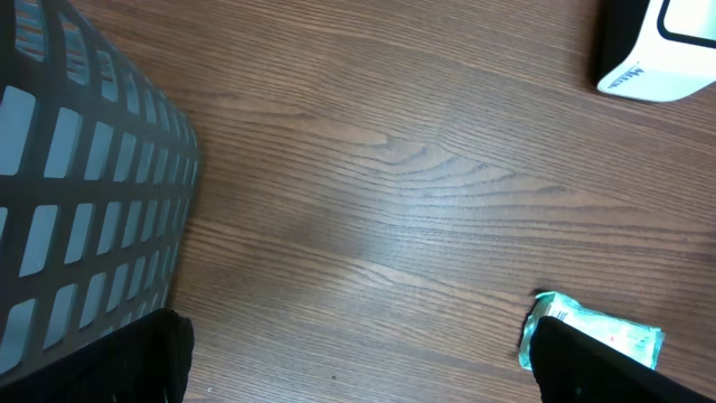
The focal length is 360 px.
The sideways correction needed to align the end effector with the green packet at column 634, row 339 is 0.265 metres to the right.
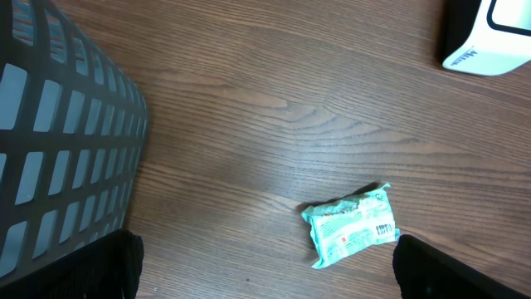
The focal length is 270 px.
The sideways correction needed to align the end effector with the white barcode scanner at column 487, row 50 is 0.257 metres to the right.
